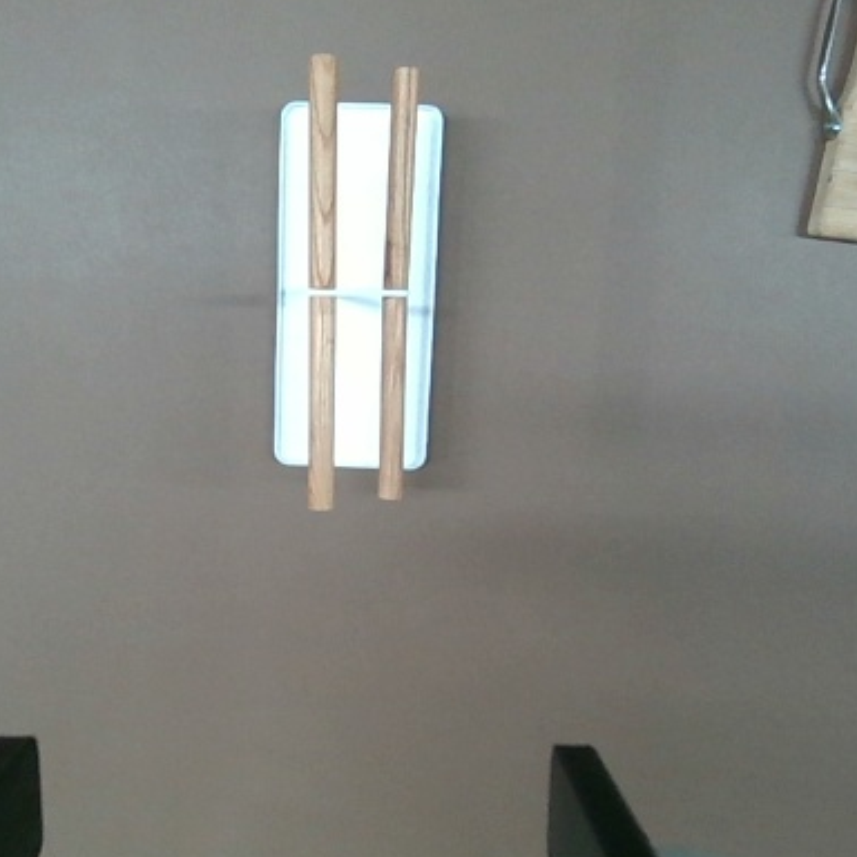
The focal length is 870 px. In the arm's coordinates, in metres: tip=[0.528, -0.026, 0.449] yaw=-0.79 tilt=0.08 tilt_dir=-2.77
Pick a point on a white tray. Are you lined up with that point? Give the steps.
White tray: pixel (360, 201)
Going straight down, the gripper lands at: (356, 459)
Gap right in the picture ≈ 0.006 m
Gap up in the picture ≈ 0.162 m
Picture right, in the arm's axes = (cos(yaw), sin(yaw)) = (cos(-0.79), sin(-0.79)) = (0.704, -0.710)
Picture up, in the arm's axes = (-sin(yaw), cos(yaw)) = (0.710, 0.704)
Move = gap right × picture right + gap up × picture up = 0.006 × (0.704, -0.710) + 0.162 × (0.710, 0.704) = (0.119, 0.110) m
Goal = tip + move = (0.528, -0.026) + (0.119, 0.110) = (0.647, 0.084) m
Length of the move = √(0.119² + 0.110²) = 0.162 m
Lined up (within 0.02 m)? 0.162 ≥ 0.02, so no
